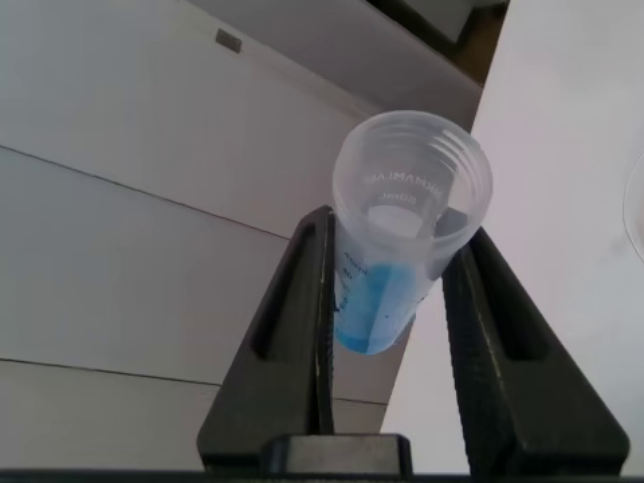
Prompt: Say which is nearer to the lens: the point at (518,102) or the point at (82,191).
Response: The point at (518,102).

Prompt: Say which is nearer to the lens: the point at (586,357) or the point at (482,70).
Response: The point at (586,357).

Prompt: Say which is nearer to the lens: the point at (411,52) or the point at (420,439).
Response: The point at (420,439).

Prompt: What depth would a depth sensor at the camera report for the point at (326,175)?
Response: 970 millimeters.

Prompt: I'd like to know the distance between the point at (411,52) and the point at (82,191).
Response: 808 millimeters.

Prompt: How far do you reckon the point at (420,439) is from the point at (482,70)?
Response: 1381 millimeters.

